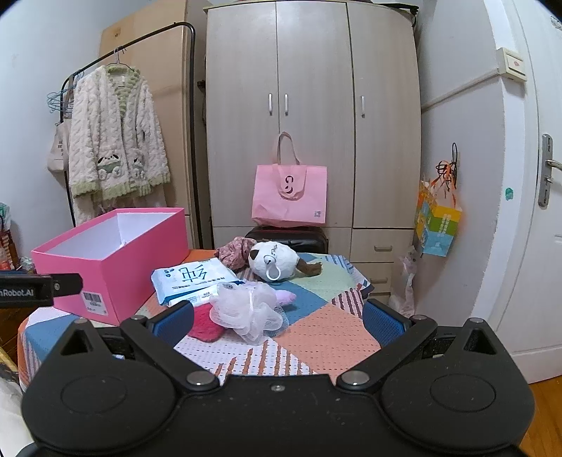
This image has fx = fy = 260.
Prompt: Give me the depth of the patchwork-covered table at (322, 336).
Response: 32.1 cm

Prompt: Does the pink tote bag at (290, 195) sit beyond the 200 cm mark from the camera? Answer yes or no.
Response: No

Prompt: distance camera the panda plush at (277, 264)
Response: 43.6 cm

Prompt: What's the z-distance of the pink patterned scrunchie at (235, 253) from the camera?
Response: 47.7 cm

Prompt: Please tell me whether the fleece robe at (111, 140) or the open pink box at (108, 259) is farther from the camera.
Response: The fleece robe

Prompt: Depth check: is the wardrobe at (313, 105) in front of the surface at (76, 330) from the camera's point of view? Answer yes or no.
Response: No

